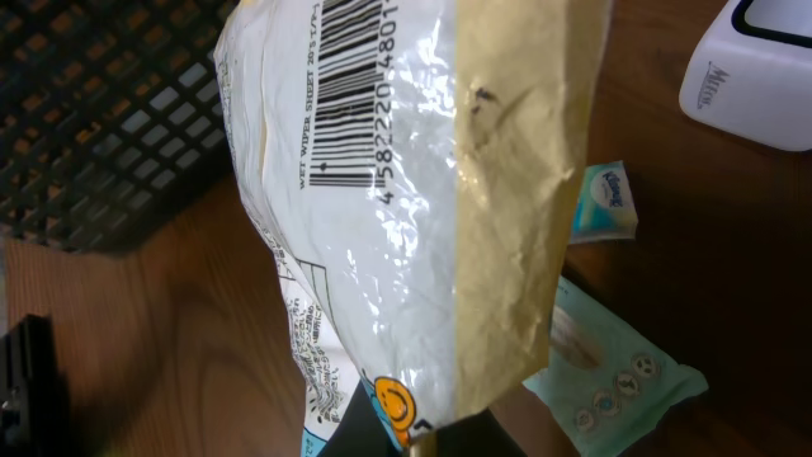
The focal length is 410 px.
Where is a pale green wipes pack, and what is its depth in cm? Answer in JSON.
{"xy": [613, 381], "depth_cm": 22.1}
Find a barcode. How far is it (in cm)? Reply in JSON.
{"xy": [343, 159], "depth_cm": 7.6}
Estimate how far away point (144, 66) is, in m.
0.371
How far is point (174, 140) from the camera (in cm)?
43.6
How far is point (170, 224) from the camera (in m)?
0.503
